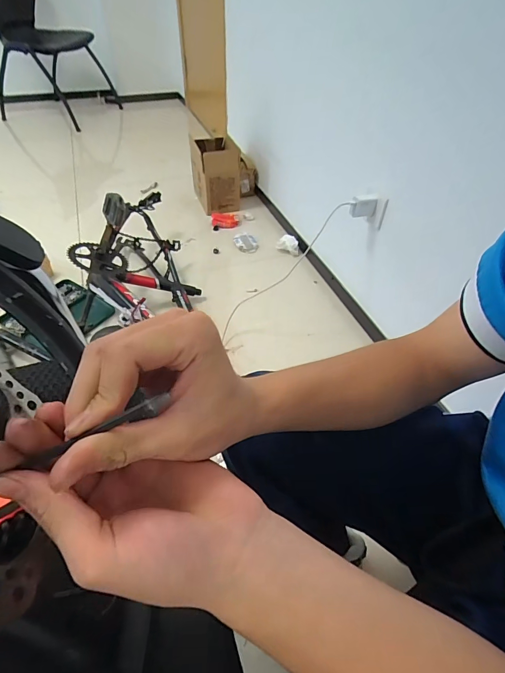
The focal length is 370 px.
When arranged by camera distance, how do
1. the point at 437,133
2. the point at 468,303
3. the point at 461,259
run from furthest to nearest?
the point at 461,259 > the point at 437,133 > the point at 468,303

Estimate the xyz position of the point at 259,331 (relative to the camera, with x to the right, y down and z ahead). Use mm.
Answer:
(22, -14, 1085)

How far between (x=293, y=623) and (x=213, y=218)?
4.920 ft

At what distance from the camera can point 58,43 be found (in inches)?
81.06

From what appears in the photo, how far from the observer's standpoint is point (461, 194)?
2.858 ft

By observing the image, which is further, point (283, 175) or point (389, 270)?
point (283, 175)

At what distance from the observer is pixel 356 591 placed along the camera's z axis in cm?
19.2

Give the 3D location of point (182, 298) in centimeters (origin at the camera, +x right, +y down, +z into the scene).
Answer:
(-20.4, -11.0, 107.1)

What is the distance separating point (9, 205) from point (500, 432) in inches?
83.56

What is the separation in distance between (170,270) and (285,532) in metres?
1.092

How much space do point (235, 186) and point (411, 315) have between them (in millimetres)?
903

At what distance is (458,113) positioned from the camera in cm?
69.8

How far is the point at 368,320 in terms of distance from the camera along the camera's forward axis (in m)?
1.178

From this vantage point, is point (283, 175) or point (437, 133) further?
point (283, 175)

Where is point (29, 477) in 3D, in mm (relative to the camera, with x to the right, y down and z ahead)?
(-101, 64, 167)

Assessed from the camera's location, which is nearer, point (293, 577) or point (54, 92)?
point (293, 577)

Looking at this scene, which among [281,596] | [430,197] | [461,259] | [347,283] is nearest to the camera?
[281,596]

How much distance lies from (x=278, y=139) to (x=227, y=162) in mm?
217

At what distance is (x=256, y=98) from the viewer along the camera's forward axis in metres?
1.110

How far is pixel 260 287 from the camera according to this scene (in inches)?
48.71

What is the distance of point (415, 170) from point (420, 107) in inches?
7.56

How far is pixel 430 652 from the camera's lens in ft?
0.593

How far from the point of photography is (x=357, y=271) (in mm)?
1083
